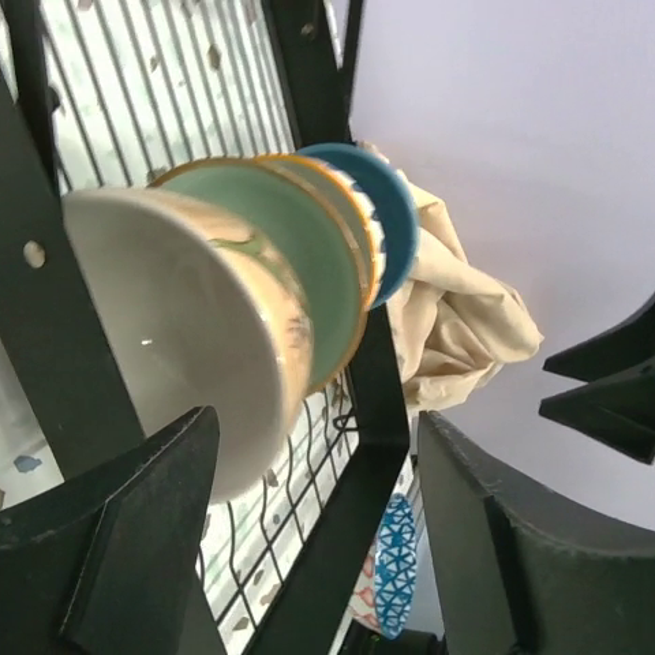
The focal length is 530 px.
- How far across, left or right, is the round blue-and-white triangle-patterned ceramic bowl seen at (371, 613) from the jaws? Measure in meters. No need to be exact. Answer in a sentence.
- Centering the tool tip on the round blue-and-white triangle-patterned ceramic bowl seen at (371, 613) calls for a sideways translation of 0.03 meters right.
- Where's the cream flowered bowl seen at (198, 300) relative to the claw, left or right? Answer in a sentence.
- In the photo, the cream flowered bowl seen at (198, 300) is found to the left of the gripper.
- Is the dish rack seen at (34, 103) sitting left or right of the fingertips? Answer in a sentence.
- Measured against the claw, the dish rack seen at (34, 103) lies left.
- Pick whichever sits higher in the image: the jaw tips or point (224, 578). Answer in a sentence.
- In the image, the jaw tips appear higher than point (224, 578).
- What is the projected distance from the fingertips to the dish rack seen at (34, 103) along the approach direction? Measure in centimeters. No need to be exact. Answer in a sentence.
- The gripper's remaining advance to be level with the dish rack seen at (34, 103) is 7 centimeters.
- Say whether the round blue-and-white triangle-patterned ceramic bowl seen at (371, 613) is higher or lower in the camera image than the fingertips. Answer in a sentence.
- The round blue-and-white triangle-patterned ceramic bowl seen at (371, 613) is lower in the camera image.
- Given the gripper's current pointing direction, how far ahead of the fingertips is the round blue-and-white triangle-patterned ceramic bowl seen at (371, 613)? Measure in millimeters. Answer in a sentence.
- Depth-wise, along the approach, the round blue-and-white triangle-patterned ceramic bowl seen at (371, 613) lies in front of the fingers by 33 millimeters.
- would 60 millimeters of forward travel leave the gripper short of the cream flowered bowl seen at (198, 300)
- no
